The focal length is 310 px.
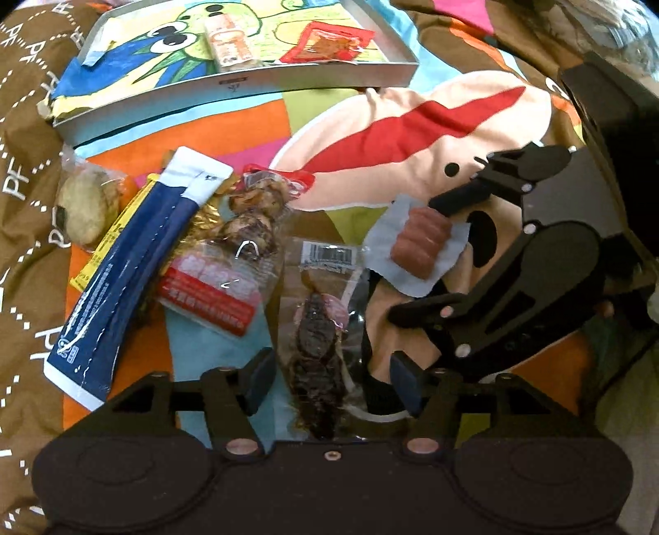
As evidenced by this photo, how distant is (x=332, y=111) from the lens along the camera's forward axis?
25.8cm

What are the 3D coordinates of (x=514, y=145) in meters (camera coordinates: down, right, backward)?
(-0.136, 0.178, -0.242)

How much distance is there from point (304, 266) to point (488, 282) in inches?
4.24

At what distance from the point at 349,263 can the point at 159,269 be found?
117mm

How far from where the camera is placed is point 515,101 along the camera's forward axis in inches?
10.06

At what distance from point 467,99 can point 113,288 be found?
0.37m

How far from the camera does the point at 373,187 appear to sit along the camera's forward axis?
9.62 inches

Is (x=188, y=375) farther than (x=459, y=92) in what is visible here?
No

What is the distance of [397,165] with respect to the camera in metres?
0.26

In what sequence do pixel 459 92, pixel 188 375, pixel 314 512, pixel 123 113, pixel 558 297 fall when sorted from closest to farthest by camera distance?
1. pixel 314 512
2. pixel 558 297
3. pixel 188 375
4. pixel 123 113
5. pixel 459 92

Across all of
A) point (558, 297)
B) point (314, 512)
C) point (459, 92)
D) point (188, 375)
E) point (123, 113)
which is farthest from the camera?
point (459, 92)

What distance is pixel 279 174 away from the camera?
0.24 m

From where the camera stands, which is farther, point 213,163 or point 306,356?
point 213,163

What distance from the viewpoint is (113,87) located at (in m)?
0.21

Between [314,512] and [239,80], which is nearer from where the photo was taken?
[314,512]

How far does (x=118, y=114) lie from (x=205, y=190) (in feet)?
0.43

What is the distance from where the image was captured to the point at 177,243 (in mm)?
171

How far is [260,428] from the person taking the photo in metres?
0.14

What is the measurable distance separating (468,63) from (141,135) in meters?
0.37

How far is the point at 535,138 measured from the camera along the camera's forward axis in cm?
24.0

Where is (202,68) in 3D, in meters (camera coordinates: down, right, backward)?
(-0.215, -0.130, -0.232)

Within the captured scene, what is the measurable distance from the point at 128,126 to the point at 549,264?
32.4 centimetres

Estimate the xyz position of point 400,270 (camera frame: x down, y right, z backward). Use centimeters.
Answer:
(-0.9, 4.4, -20.0)
